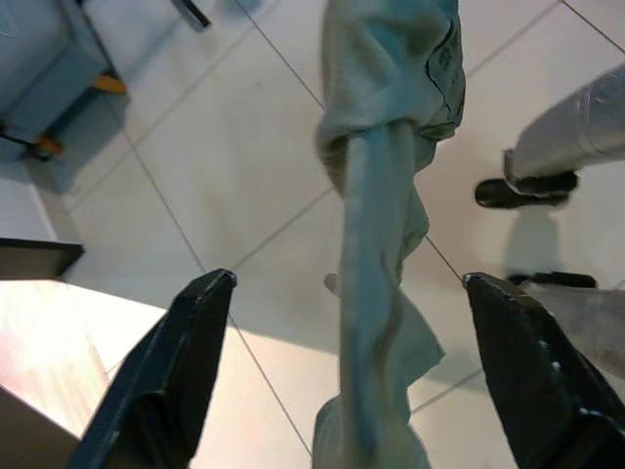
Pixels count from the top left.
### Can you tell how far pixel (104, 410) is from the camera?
6.5 cm

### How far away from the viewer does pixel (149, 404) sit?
6.7 cm

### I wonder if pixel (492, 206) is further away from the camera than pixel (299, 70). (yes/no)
no

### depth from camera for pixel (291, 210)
103.2 cm

